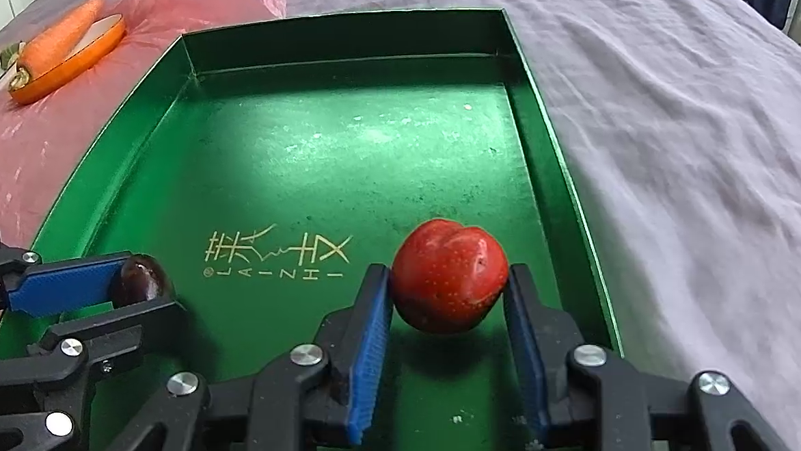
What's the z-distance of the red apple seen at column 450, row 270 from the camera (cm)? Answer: Looks like 10.6 cm.
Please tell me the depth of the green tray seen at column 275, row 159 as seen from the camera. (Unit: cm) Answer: About 19.4 cm from the camera.
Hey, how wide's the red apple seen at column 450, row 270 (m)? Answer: Somewhere near 0.030 m.
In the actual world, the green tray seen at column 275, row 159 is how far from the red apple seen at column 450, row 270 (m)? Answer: That's roughly 0.125 m.
